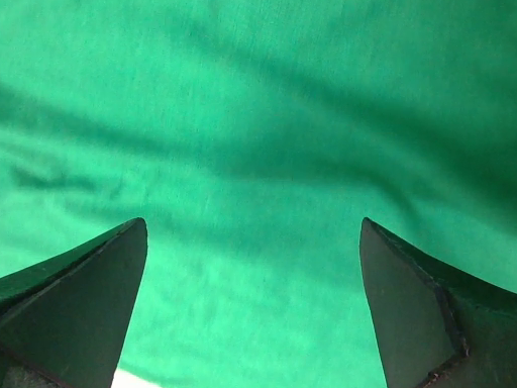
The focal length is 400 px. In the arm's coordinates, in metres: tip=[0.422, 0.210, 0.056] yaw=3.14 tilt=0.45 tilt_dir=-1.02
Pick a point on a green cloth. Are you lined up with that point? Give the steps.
Green cloth: pixel (251, 95)
Where the gripper would land: (274, 182)
Offset right in the image ≈ -0.009 m
Offset up in the image ≈ 0.040 m
Image right, in the arm's axes = (cos(yaw), sin(yaw)) = (cos(3.14), sin(3.14)) = (-1.000, 0.002)
Image up, in the arm's axes = (-sin(yaw), cos(yaw)) = (-0.002, -1.000)
Move = offset right × image right + offset up × image up = -0.009 × (-1.000, 0.002) + 0.040 × (-0.002, -1.000) = (0.009, -0.040) m
Target = tip + move = (0.422, 0.210) + (0.009, -0.040) = (0.431, 0.170) m
Length of the move = √(0.009² + (-0.040)²) = 0.041 m
Lined up (within 0.02 m)? 0.041 ≥ 0.02, so no
